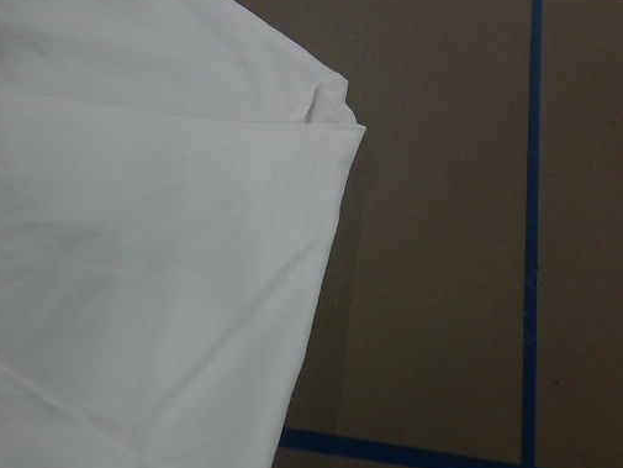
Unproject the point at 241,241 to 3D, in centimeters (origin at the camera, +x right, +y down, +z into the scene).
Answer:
(-3.6, 0.4, 29.3)

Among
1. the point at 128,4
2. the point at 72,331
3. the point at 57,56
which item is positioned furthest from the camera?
the point at 128,4

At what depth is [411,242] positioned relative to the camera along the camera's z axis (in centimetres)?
34.4

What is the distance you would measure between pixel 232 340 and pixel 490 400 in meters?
0.163

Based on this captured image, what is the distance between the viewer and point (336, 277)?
318mm

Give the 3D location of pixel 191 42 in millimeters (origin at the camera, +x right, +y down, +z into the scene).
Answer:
(-67, -108, 318)

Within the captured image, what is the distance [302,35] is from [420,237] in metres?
0.144

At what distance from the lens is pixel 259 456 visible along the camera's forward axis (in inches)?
9.54

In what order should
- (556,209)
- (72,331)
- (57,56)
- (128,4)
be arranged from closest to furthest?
1. (72,331)
2. (57,56)
3. (128,4)
4. (556,209)

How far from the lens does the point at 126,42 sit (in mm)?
303

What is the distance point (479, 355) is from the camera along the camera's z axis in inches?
13.46

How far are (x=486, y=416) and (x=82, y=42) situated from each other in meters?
0.304

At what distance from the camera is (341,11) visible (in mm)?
368

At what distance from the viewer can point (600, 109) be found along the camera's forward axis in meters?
0.444

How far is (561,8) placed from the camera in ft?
1.506

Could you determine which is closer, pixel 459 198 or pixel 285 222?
pixel 285 222

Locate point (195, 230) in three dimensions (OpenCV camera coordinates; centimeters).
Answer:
(-5.9, -0.2, 28.8)

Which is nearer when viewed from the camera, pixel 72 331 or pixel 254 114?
pixel 72 331

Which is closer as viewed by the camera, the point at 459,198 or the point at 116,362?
the point at 116,362

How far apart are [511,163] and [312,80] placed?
15.1 cm

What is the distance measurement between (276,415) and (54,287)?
0.116 meters

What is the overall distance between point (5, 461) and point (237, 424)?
0.315 feet

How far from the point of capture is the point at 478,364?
0.340m
